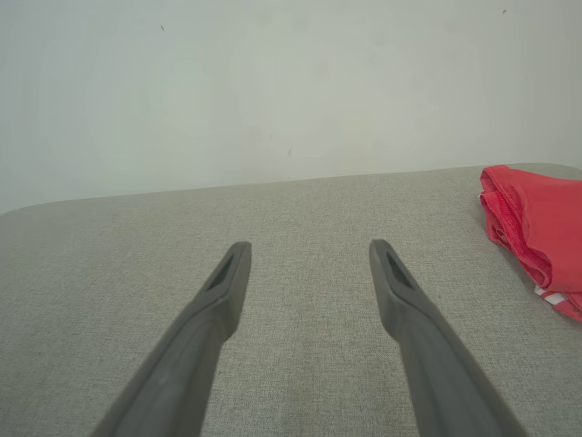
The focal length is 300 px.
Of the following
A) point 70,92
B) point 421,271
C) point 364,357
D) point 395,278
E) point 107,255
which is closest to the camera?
point 395,278

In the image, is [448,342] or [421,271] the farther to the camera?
[421,271]

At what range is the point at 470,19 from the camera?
1.534ft

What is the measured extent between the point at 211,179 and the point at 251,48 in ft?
0.898

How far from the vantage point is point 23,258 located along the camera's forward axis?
390 millimetres

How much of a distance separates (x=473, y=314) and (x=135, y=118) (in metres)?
0.694

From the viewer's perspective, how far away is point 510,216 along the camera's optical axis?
246 millimetres

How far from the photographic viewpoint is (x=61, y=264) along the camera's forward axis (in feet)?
1.174

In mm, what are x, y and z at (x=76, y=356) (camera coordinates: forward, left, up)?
(243, 172, -111)

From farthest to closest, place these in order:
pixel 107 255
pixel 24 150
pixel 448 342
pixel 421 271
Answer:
pixel 24 150 → pixel 107 255 → pixel 421 271 → pixel 448 342

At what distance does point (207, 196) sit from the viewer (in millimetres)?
472

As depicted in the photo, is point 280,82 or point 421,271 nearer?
point 421,271

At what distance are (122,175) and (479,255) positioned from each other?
0.740 meters

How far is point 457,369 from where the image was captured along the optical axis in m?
0.058

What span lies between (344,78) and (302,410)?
53.1 cm

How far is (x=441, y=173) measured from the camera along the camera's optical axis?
41.9 centimetres

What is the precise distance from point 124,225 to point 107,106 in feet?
1.185

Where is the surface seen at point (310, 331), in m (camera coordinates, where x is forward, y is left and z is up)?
(0.219, -0.015, -0.085)

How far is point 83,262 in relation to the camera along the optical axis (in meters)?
0.353

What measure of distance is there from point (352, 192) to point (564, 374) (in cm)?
28.9

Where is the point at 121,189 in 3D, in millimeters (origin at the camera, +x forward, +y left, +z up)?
(743, 396, 68)

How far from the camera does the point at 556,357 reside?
0.539 ft

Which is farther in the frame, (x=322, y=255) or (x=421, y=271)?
(x=322, y=255)
